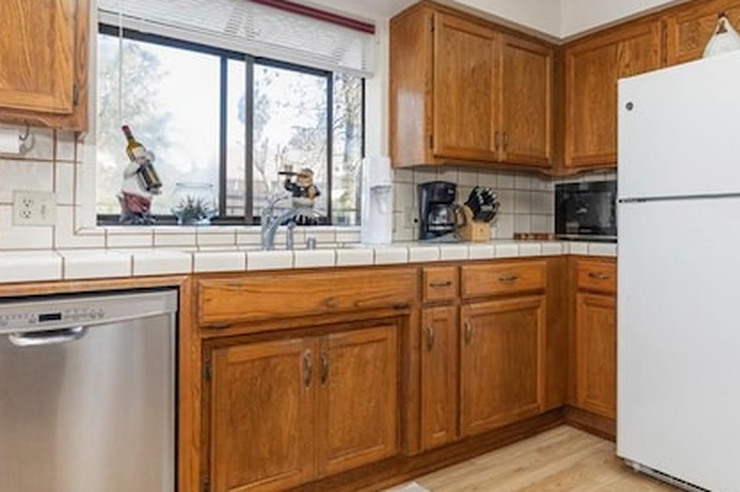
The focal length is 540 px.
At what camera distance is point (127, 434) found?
166 centimetres

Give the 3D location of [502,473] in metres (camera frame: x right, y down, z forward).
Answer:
(0.57, 0.95, 2.28)

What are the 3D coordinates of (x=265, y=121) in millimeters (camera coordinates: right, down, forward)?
(-480, -594, 2596)

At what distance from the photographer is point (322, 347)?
199 cm

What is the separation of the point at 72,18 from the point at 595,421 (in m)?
2.72

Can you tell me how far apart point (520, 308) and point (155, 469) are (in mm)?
1588

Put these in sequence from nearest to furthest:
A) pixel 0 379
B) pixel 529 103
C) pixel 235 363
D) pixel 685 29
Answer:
pixel 0 379, pixel 235 363, pixel 685 29, pixel 529 103

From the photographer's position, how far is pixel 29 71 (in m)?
1.74

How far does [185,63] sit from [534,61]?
5.94 ft

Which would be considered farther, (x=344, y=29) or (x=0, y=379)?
(x=344, y=29)

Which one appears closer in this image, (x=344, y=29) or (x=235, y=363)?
(x=235, y=363)

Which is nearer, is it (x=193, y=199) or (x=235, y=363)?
(x=235, y=363)

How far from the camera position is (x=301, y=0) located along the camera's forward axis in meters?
2.53

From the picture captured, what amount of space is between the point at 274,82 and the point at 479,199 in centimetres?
125

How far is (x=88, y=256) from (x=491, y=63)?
2.07 metres

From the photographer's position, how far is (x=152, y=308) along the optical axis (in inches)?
65.7

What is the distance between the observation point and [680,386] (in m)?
1.95

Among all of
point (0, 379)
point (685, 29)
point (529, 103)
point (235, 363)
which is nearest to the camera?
point (0, 379)

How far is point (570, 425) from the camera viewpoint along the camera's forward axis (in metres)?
2.75

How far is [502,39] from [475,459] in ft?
6.88

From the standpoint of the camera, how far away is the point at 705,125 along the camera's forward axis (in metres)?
1.81

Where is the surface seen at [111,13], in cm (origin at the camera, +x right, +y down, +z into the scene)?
(-99, -91, 217)

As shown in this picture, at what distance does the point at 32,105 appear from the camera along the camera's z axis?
5.77 feet
